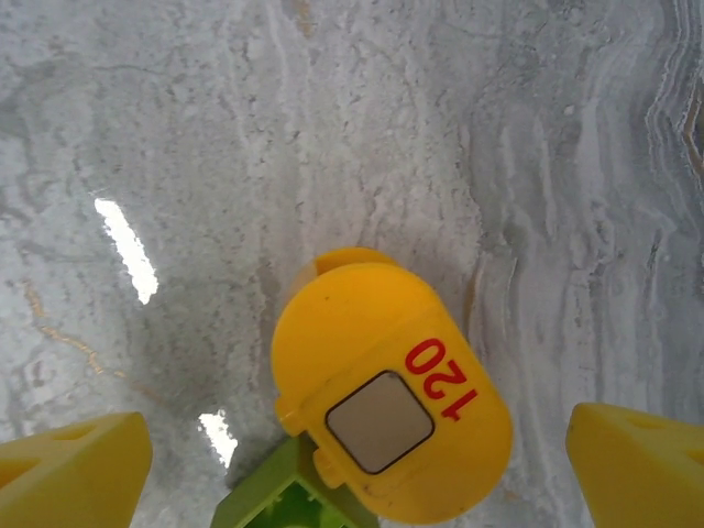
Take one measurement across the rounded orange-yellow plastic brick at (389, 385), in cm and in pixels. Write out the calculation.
Physical span ≈ 3.8 cm
Opposite edges: (310, 436), (465, 338)
Apparent span = √((465 - 310)² + (436 - 338)²) = 183 px
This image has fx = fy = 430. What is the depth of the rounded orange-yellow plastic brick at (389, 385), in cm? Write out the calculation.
Distance = focal length × physical span / apparent span = 430 × 3.8 / 183 = 8.9 cm
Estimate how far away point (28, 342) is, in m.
0.11
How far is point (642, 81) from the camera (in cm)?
11.8
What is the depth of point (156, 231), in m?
0.11
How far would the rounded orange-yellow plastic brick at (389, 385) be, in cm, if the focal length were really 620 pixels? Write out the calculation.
Distance = focal length × physical span / apparent span = 620 × 3.8 / 183 = 12.9 cm
